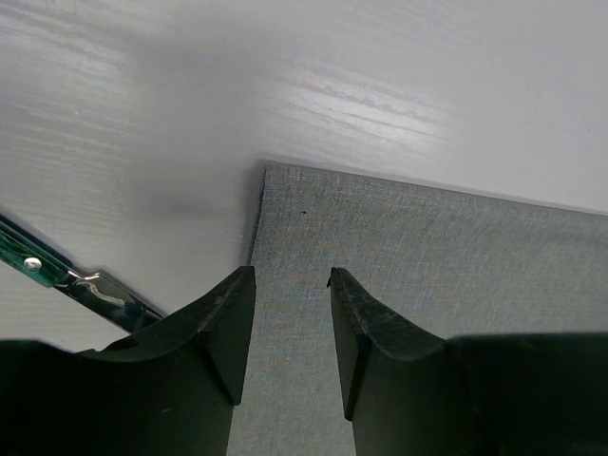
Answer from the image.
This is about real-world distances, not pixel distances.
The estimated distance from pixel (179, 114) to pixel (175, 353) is 120 millimeters.
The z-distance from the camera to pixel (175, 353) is 65 millimeters.
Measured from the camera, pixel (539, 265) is 257 millimeters away.
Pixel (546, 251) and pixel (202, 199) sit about 231 millimeters from each other.
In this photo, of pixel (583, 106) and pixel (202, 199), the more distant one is pixel (583, 106).
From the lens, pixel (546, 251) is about 254 millimeters away.
